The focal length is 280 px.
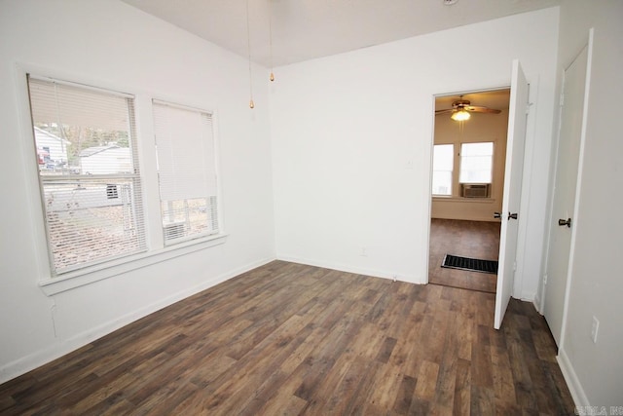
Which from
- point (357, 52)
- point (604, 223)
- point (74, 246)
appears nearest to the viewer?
point (604, 223)

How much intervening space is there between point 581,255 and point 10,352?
3.87 m

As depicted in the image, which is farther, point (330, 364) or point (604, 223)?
point (330, 364)

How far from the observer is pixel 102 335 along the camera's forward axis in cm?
246

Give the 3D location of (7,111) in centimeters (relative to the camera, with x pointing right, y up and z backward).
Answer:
(-207, 65, -191)

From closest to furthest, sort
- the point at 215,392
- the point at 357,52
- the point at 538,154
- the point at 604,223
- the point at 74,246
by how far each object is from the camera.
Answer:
the point at 604,223 → the point at 215,392 → the point at 74,246 → the point at 538,154 → the point at 357,52

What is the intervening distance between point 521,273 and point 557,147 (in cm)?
131

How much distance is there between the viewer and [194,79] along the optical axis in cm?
312

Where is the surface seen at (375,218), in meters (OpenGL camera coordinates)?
(0.84, -0.14, -3.69)

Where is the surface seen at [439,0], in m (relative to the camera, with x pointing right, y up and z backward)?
(1.13, 1.83, -2.49)

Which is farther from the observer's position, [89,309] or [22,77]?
[89,309]

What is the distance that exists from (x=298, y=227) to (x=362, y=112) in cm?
189

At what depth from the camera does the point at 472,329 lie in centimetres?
247

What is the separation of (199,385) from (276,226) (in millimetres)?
2771

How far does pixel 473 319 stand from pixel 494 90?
2.33 m

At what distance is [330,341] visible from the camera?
7.74ft

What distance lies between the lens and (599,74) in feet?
5.32

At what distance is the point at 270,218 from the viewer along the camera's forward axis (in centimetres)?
442

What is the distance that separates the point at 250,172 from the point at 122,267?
6.44ft

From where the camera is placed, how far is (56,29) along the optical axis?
2.11 m

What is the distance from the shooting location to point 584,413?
1543 mm

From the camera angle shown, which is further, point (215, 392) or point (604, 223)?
point (215, 392)

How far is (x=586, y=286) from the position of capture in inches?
65.7
